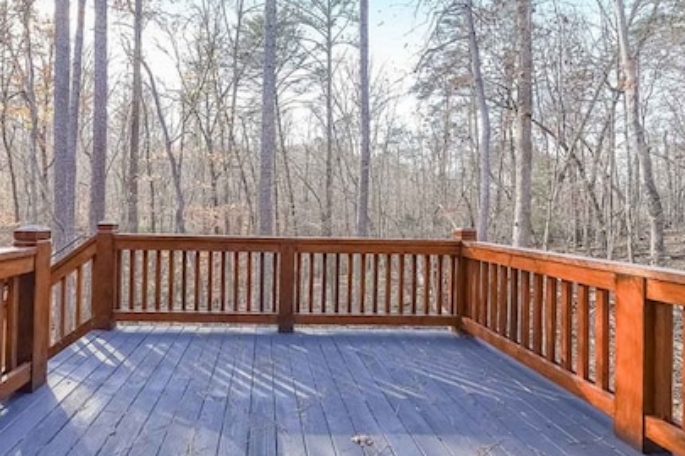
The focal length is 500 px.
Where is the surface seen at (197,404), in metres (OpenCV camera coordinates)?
(-0.80, 0.96, 2.64)

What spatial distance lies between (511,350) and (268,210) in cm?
407

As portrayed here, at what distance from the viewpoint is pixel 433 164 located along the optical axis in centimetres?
1823

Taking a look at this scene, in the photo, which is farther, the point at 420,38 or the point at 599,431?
the point at 420,38

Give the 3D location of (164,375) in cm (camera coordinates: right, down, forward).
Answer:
(-114, 94, 308)

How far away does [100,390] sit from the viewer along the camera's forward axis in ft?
8.99

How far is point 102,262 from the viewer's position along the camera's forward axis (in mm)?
3981

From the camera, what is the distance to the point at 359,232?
9.76 m

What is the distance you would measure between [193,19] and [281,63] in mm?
2542

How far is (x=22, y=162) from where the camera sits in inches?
590

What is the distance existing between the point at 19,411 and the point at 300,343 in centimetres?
213

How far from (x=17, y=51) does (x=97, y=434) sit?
1163 cm

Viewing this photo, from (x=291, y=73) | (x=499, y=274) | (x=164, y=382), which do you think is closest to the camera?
(x=164, y=382)

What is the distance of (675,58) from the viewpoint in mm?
11895

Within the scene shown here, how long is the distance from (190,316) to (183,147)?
10.9 meters

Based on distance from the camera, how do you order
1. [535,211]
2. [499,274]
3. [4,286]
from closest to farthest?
[4,286] < [499,274] < [535,211]

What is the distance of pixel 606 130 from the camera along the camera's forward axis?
1314 centimetres

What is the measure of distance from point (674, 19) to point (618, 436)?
34.2 ft

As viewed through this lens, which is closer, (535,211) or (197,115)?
(197,115)

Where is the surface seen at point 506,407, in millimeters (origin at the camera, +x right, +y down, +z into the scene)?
(865, 976, 2920)

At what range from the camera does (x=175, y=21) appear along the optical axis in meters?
11.3

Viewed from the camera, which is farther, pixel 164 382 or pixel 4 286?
pixel 164 382

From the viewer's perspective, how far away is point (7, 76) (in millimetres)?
10471
